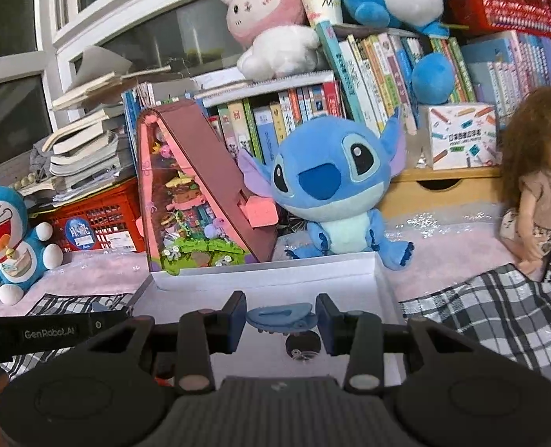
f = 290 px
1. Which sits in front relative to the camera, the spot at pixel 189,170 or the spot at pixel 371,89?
the spot at pixel 189,170
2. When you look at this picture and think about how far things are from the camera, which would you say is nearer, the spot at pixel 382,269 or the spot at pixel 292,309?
the spot at pixel 292,309
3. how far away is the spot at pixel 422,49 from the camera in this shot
roughly 14.2 inches
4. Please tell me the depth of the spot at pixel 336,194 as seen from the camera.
roughly 12.0 inches
